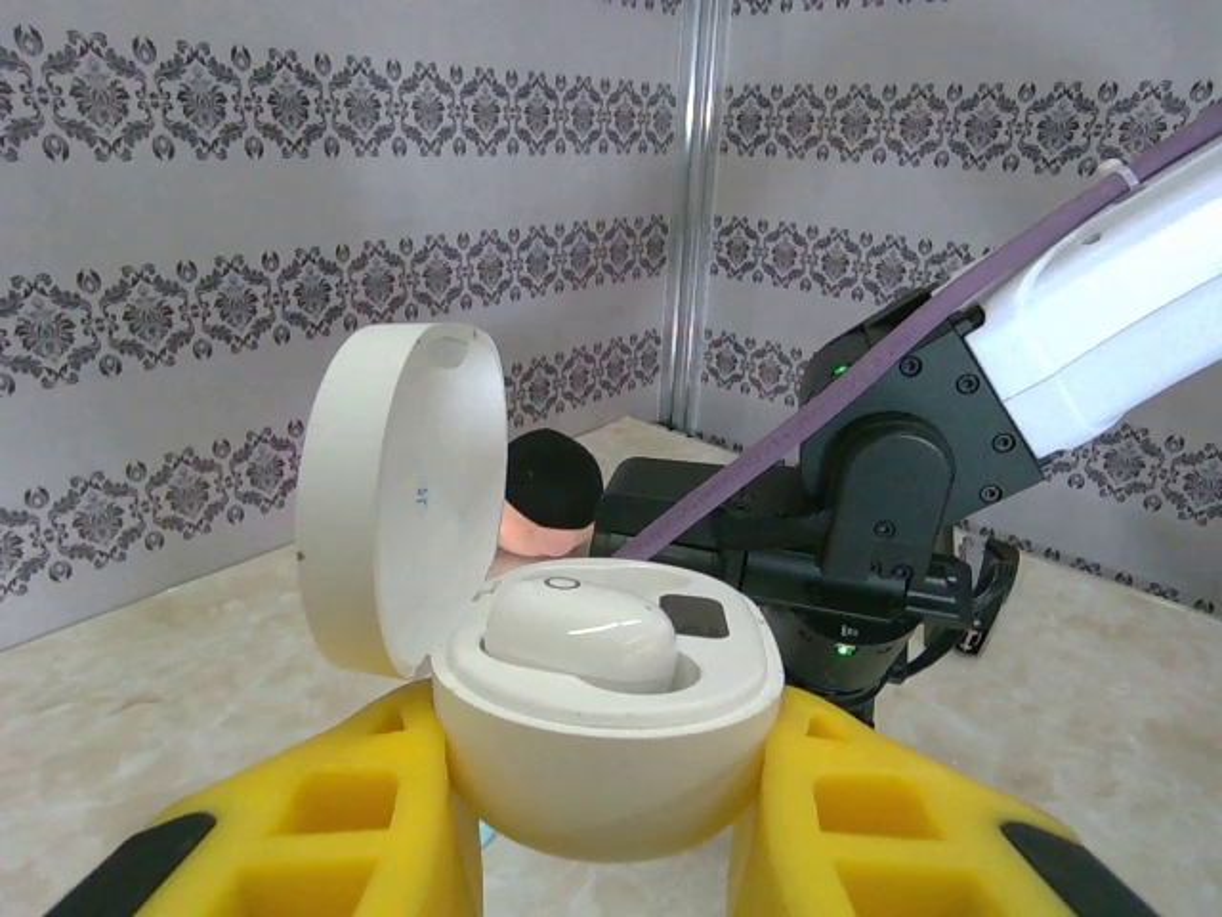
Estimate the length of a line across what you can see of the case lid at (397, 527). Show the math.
Physical size ≈ 3.7 cm
Edges: (385, 675), (415, 323)
Size in the image = √((415 - 385)² + (675 - 323)²) = 353 px
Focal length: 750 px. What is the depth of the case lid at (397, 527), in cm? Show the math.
Depth = focal length × physical size / size in the image = 750 × 3.7 / 353 = 7.9 cm
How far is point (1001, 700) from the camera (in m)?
0.478
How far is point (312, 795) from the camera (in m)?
0.068
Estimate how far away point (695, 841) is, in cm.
7.3
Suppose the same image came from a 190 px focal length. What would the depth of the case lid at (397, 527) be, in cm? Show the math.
Depth = focal length × physical size / size in the image = 190 × 3.7 / 353 = 2.0 cm
